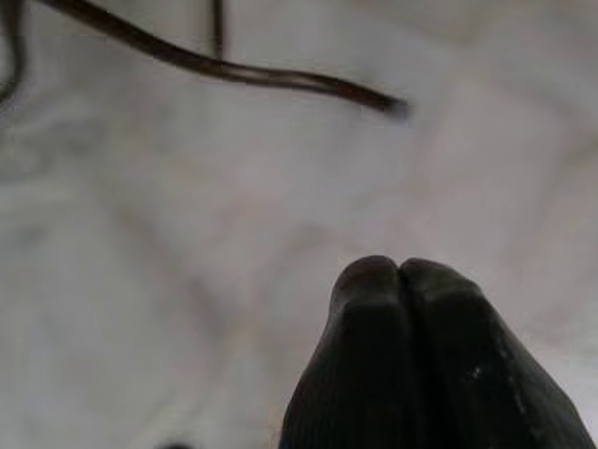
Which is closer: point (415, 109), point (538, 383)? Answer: point (538, 383)
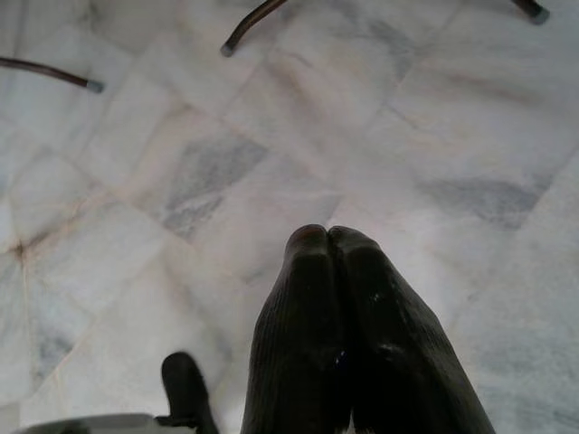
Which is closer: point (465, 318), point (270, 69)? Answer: point (465, 318)
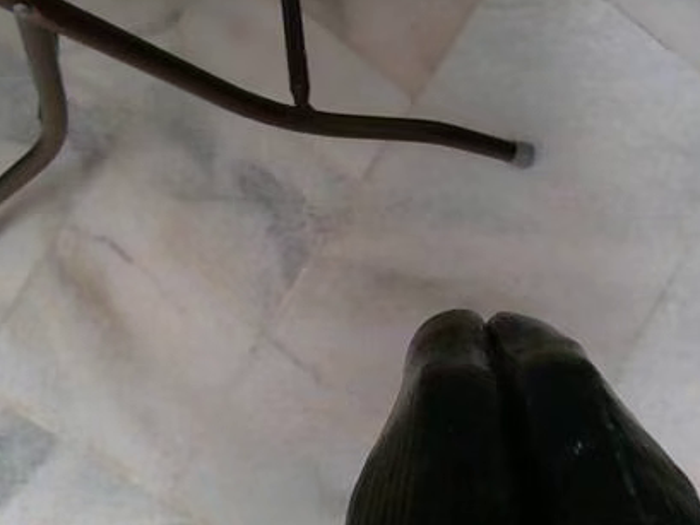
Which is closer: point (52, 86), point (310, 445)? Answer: point (52, 86)
